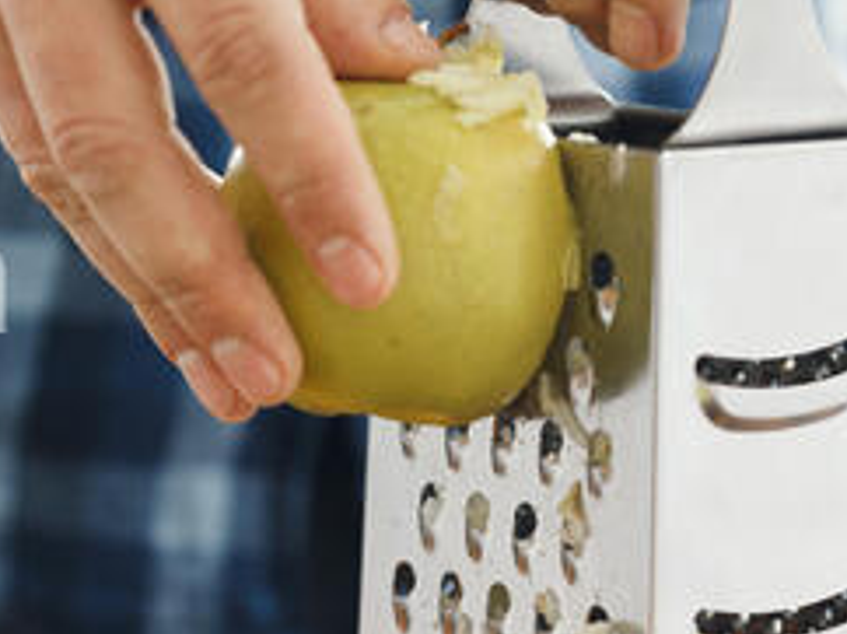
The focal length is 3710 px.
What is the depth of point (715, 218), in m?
0.723
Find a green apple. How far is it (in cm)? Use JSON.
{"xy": [446, 243], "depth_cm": 70.3}
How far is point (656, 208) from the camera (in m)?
0.716
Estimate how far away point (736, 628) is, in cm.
74.9
